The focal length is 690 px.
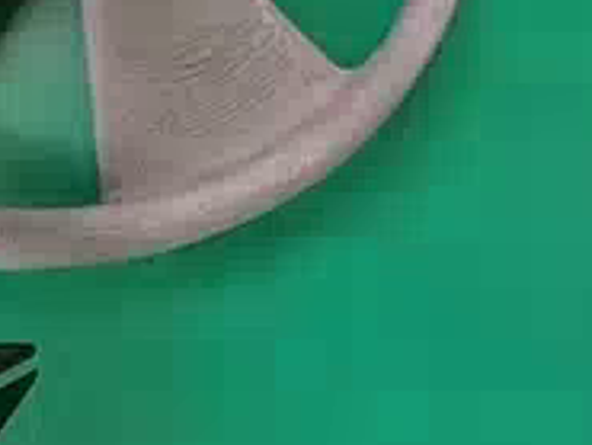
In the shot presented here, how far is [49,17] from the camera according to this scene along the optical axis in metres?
0.255

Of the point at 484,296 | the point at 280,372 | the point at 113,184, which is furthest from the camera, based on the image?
the point at 484,296

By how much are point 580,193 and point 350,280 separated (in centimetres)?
12.0

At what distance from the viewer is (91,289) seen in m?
0.254

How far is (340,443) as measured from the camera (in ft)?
0.902

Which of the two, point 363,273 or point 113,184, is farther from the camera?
point 363,273

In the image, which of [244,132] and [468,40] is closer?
[244,132]

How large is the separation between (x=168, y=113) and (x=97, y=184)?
1.41 inches

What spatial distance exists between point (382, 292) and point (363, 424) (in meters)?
0.052

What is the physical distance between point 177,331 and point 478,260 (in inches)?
5.06

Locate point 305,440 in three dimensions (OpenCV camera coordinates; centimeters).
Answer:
(0.4, 8.3, 27.1)

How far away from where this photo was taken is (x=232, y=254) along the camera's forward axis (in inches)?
10.52

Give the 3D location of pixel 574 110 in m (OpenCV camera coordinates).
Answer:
(0.131, -0.053, 0.314)

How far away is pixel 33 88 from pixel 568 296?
0.781 feet

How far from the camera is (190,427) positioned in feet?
0.854

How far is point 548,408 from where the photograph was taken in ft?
0.989

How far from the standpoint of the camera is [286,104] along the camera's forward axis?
0.860 ft

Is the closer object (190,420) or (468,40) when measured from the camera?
(190,420)

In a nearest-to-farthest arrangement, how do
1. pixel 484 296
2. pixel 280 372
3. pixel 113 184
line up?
pixel 113 184 → pixel 280 372 → pixel 484 296

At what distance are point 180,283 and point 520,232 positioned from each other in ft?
0.486

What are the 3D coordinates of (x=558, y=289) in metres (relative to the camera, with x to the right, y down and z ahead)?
(0.118, 0.030, 0.306)

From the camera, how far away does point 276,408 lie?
26.9cm

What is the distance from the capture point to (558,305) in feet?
1.003
